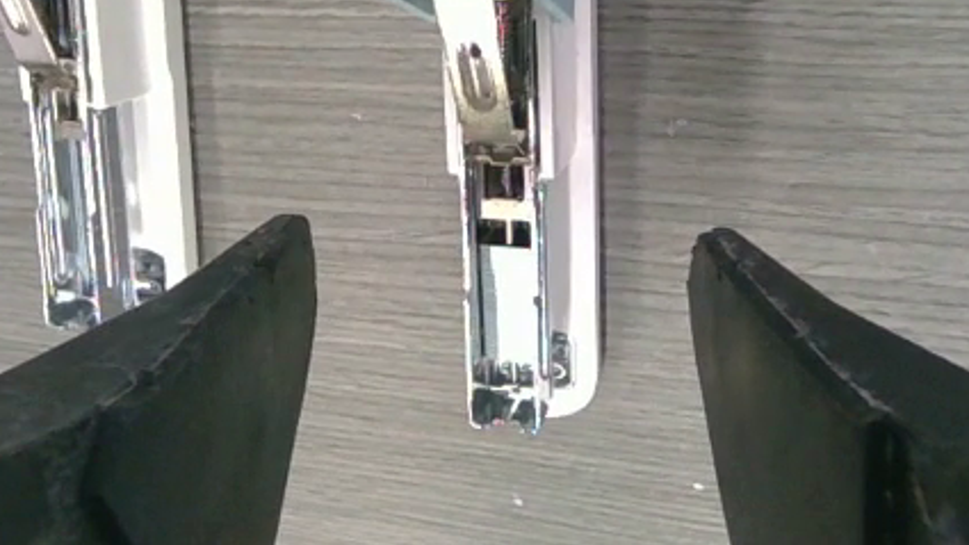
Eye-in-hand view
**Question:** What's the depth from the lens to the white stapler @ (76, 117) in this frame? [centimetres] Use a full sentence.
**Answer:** In camera coordinates, the white stapler @ (76, 117) has a depth of 21.5 cm.

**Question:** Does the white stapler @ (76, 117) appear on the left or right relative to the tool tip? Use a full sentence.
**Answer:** To reach the white stapler @ (76, 117), the hand has to go left.

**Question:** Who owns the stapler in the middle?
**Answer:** The photo can't show that.

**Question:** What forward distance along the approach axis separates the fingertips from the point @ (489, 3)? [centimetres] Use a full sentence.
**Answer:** The point @ (489, 3) lies ahead of the gripper tips, along the gripper axis, by 3.9 cm.

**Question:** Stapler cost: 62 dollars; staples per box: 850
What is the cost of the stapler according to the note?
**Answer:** The stapler costs 62 dollars.

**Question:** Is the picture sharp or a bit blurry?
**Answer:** A bit blurry.

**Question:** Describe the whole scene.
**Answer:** Two open staplers with pale bases and shiny metal channels lie on a grey, wood-grained surface, one in the middle and one at the left, partly cut off. Two dark gripper fingers reach in from the lower left and lower right, on either side of the middle stapler. A few tiny pale specks are scattered on the surface.

